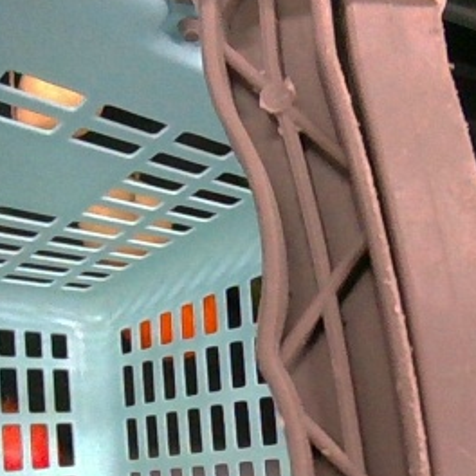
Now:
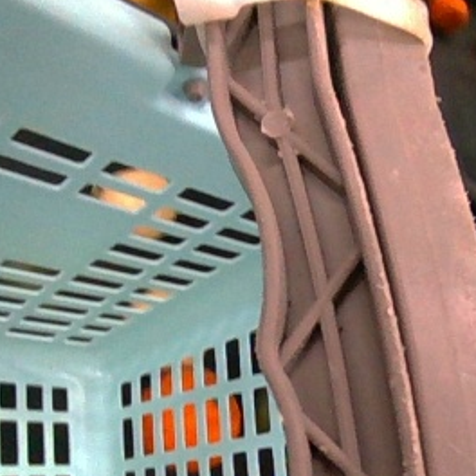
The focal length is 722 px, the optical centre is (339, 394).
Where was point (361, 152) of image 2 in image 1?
moved
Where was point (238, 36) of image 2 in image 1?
moved
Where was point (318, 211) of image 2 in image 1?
moved
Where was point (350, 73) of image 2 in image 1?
moved
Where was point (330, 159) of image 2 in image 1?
moved
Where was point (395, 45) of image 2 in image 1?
moved
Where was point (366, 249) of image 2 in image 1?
moved
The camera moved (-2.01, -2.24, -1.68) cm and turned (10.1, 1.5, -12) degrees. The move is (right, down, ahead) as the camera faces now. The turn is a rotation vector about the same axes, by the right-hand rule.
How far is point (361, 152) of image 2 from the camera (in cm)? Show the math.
Same point in image 1: it moved, so can't triangulate
Estimated depth ~ 7.6 cm
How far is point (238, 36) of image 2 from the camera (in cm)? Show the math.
Same point in image 1: it moved, so can't triangulate
Estimated depth ~ 8.4 cm
